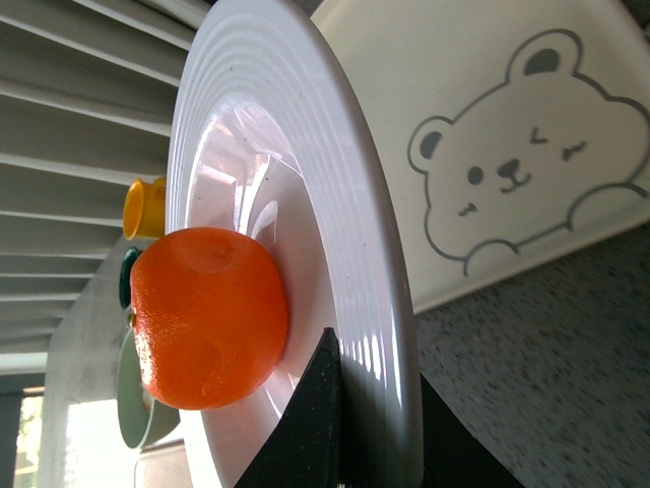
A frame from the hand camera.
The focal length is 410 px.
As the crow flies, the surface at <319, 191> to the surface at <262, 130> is 0.073 m.
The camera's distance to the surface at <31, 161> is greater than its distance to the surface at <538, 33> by 0.314 m.
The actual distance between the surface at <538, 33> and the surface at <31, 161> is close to 0.577 m.
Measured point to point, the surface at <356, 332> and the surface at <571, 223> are 0.148 m apart.
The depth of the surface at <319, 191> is 0.082 m.
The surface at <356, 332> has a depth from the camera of 0.074 m.
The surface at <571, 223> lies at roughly 0.177 m from the camera.
